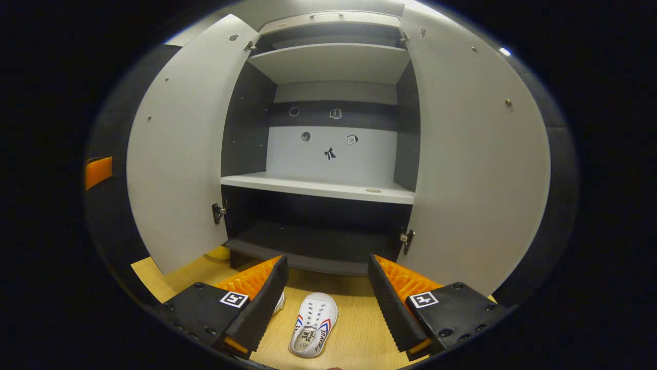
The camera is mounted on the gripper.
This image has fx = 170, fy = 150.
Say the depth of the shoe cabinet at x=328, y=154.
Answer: Approximately 22.2in
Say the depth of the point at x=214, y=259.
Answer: Approximately 16.3in
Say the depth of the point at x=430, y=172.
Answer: Approximately 9.3in
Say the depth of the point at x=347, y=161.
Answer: Approximately 22.1in
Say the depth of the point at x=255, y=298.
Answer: Approximately 2.7in
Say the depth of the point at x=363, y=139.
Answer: Approximately 21.2in
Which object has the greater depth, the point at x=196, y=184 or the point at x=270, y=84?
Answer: The point at x=270, y=84
